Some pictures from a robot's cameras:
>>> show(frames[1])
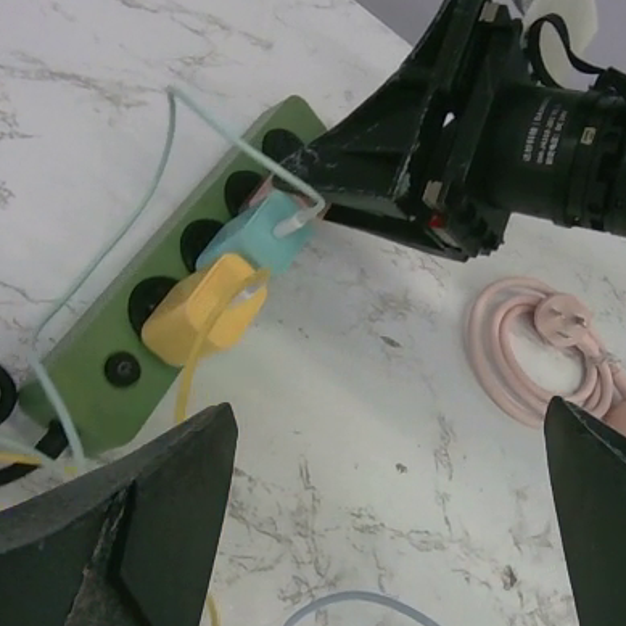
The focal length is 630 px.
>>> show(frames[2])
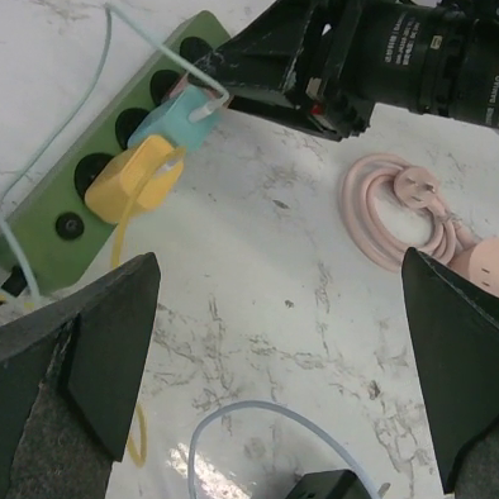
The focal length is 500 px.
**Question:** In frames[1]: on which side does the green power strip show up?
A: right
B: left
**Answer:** B: left

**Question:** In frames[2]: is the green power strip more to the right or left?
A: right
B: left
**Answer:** B: left

